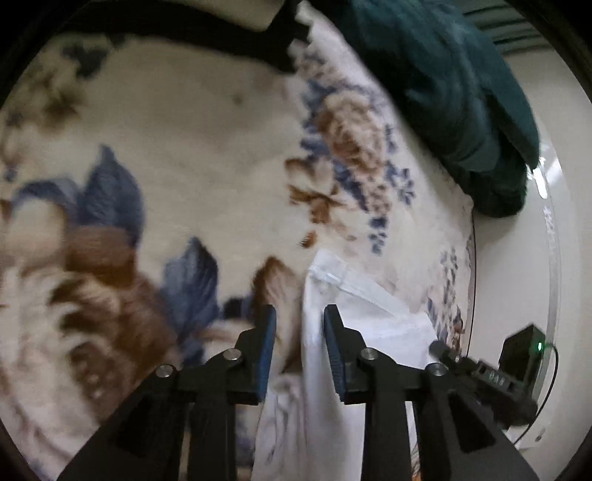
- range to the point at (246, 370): 7.4 cm
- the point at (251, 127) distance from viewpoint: 13.3 cm
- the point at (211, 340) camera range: 10.9 cm
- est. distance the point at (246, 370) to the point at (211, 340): 4.5 cm
